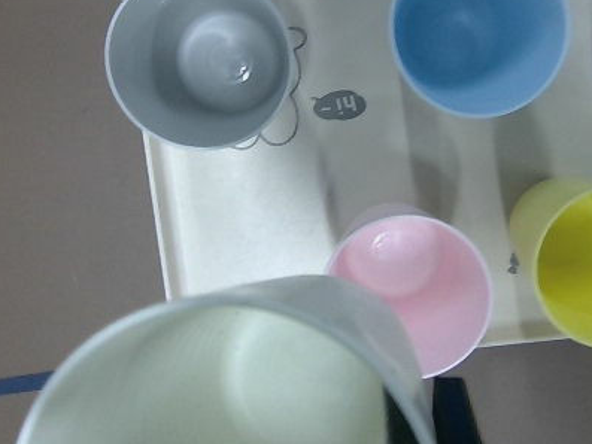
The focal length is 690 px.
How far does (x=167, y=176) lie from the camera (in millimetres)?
381

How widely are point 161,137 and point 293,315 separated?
166 mm

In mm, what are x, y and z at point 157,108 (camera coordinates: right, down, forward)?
(-62, -52, 317)

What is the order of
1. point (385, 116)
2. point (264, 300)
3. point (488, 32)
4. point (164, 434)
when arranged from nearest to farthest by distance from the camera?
point (264, 300) < point (164, 434) < point (488, 32) < point (385, 116)

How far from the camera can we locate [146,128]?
0.290 metres

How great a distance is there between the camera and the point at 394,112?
367mm

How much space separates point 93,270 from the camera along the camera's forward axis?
39.5 cm

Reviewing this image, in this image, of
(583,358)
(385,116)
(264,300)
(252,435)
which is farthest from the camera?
(583,358)

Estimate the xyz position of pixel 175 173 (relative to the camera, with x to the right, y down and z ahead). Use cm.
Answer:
(-6.5, -2.6, 38.1)

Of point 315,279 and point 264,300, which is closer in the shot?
point 264,300

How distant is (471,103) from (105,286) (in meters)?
0.224

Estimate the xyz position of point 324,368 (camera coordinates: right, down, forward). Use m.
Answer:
(0.009, 0.045, 0.219)

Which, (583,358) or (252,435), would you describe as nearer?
(252,435)

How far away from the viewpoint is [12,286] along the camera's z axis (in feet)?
1.311

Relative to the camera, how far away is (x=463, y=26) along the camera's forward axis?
0.343 metres

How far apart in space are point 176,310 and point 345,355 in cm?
7.0

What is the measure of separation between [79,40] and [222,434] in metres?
0.240

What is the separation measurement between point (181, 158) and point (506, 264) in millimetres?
188

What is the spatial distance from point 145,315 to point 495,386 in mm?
298

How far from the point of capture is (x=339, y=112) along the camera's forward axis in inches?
14.51

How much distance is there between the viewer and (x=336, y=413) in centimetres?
21.9

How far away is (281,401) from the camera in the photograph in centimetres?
22.3

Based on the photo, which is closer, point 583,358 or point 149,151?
point 149,151
